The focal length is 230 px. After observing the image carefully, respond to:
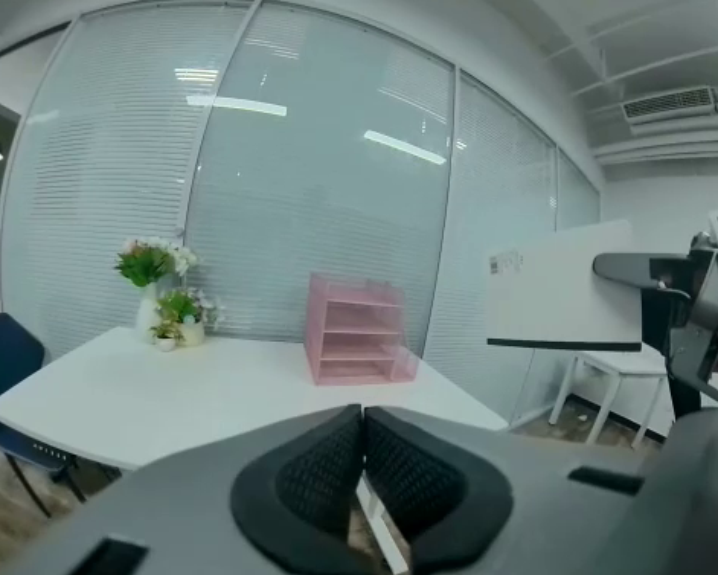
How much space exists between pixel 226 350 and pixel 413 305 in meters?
0.81

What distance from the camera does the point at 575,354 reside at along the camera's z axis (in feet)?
4.88

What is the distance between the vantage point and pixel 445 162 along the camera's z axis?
1059mm

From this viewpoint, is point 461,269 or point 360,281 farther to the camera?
point 461,269

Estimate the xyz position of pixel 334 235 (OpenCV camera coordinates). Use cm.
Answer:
(-9.9, -21.1, 92.2)

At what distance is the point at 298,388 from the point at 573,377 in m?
2.36

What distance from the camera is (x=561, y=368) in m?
1.74

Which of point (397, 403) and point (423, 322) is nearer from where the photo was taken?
point (397, 403)

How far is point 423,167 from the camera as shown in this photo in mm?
1020

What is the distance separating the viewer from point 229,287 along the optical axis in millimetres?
815

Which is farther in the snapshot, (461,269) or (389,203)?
(461,269)

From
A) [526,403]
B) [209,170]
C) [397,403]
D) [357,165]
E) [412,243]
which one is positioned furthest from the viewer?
[526,403]

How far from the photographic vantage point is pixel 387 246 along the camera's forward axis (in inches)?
39.31

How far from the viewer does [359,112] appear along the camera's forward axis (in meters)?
0.90

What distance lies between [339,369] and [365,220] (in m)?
0.61

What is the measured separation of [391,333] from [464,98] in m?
1.43

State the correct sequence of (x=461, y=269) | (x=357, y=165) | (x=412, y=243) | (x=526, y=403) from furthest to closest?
1. (x=526, y=403)
2. (x=461, y=269)
3. (x=412, y=243)
4. (x=357, y=165)

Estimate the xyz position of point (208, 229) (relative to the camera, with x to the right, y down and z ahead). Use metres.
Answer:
(-0.565, -0.221, 0.769)

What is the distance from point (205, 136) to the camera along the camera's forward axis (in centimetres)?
72.0

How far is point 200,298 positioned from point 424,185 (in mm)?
1053

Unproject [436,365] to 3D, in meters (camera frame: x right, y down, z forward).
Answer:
(0.418, 0.418, 1.156)

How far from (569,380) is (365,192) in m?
2.23

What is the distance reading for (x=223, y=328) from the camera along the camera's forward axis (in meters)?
0.81
